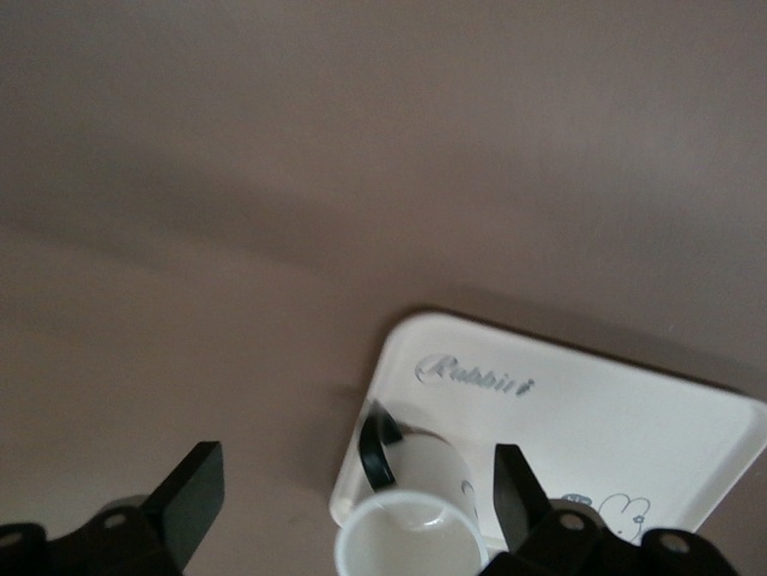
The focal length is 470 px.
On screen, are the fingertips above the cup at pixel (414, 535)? Yes.
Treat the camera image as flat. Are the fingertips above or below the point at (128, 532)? Above.
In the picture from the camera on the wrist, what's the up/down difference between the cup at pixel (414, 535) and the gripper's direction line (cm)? Down: 12.2 cm.
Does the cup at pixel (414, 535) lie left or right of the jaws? Right.
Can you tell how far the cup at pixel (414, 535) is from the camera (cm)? Roughly 32.5 cm.
